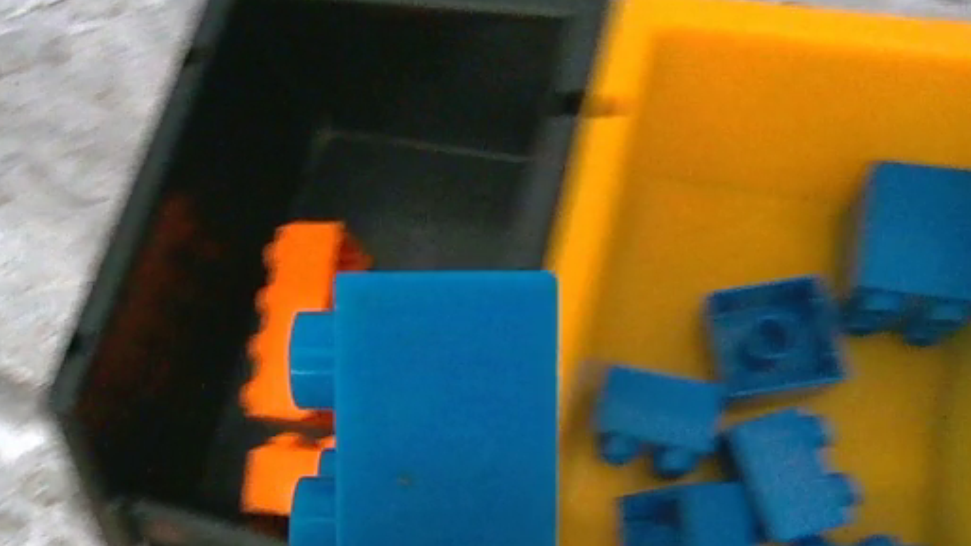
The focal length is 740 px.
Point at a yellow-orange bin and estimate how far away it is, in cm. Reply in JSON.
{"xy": [737, 118], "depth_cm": 20.5}
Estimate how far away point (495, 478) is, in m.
0.065
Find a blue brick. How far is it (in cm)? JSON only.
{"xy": [926, 221], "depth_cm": 19.7}
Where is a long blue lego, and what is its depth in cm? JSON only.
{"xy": [431, 365], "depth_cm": 6.4}
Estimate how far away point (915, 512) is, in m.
0.205
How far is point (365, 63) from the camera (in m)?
0.235
